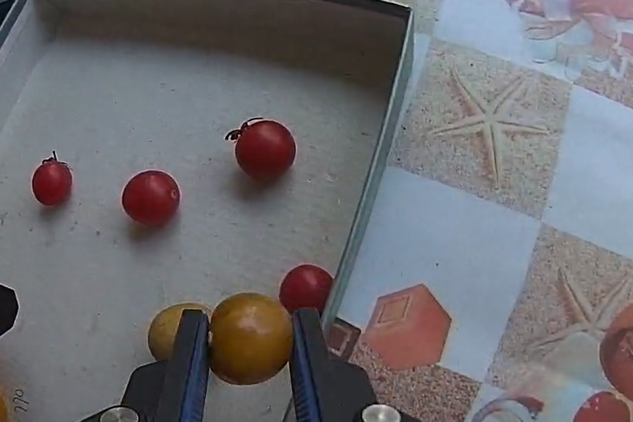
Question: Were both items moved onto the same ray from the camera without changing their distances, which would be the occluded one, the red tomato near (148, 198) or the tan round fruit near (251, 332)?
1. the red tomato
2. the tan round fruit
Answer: 1

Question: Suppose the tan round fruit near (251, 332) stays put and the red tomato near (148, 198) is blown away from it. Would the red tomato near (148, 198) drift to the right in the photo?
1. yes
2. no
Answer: 2

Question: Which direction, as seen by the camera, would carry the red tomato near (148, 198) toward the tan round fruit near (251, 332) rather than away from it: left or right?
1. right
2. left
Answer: 1

